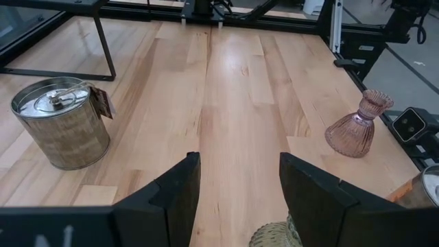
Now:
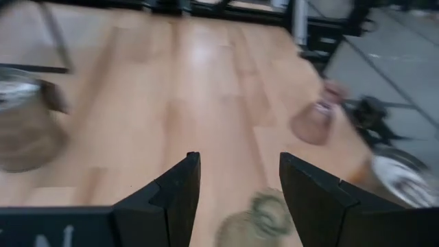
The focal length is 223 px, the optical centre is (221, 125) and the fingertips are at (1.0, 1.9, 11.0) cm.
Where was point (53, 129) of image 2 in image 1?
[101, 132]
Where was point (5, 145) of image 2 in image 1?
[60, 145]
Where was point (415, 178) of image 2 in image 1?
out of view
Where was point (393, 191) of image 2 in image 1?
out of view
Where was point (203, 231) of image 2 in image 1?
[235, 241]
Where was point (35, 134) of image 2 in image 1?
[85, 137]
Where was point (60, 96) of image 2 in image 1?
[107, 102]
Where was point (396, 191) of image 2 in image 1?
out of view
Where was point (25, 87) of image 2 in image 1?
[79, 93]
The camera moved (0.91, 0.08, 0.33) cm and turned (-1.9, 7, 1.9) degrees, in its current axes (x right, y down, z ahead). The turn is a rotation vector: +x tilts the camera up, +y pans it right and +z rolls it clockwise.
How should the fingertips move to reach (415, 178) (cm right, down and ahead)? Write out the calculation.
In image 1: out of view, so can't triangulate
Estimated depth ≈ 22.5 cm
Right of the camera ≈ 19.9 cm
Down from the camera ≈ 5.3 cm
From the fingertips = (right, down, depth) - fingertips = (19.9, 5.3, 22.5) - (1.0, 1.9, 11.0) = (18.9, 3.4, 11.5) cm
Between the fingers? no
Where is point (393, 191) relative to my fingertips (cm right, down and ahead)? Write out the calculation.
In image 1: out of view, so can't triangulate
Estimated depth ≈ 20.9 cm
Right of the camera ≈ 16.4 cm
Down from the camera ≈ 6.2 cm
From the fingertips = (right, down, depth) - fingertips = (16.4, 6.2, 20.9) - (1.0, 1.9, 11.0) = (15.4, 4.3, 9.9) cm
Between the fingers? no
